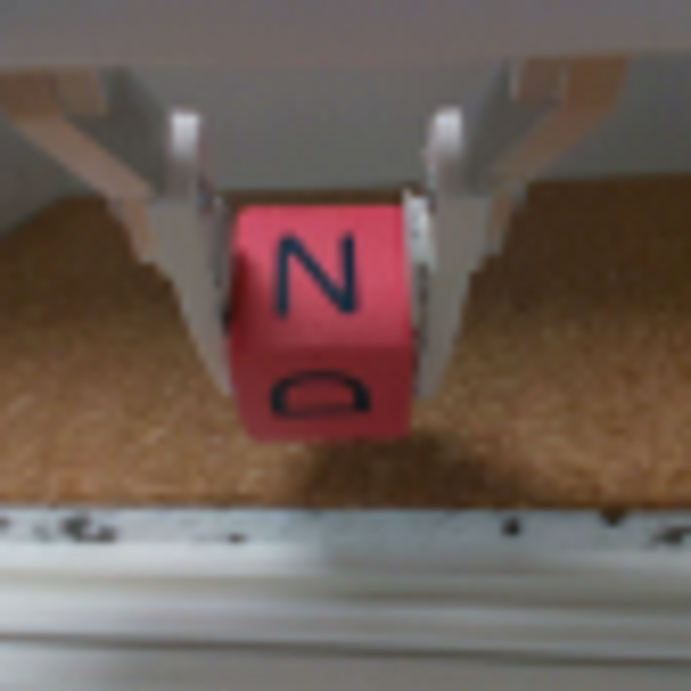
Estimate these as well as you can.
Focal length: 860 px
[request] Is point (621, 234) or is point (514, 456) the farther one from the camera?
[reply] point (621, 234)
[request] Is point (267, 242) or is point (621, 292) the farther one from the camera?
[reply] point (621, 292)
[request] Is point (621, 366) or is point (612, 464) the farther one from the camera?
[reply] point (621, 366)
[request] How far is point (621, 366) located from point (621, 292)? (Unit: metres)
[reply] 0.060 metres
[request] Distance of point (621, 234) relative to point (514, 456)? (Unit: metres)
[reply] 0.180 metres
